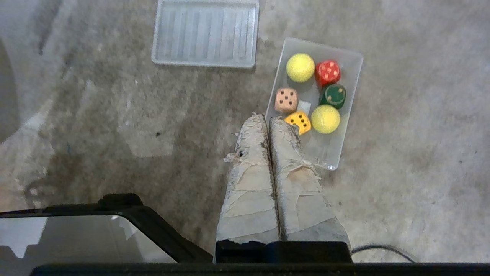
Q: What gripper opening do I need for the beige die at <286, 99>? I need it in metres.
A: 0.055
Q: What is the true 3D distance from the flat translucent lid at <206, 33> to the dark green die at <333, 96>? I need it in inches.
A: 14.6
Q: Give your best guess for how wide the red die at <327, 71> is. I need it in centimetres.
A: 5.8
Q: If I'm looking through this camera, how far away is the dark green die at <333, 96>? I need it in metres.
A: 0.560
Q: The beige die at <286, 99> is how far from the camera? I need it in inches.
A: 22.5
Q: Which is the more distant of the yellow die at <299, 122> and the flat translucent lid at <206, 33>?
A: flat translucent lid
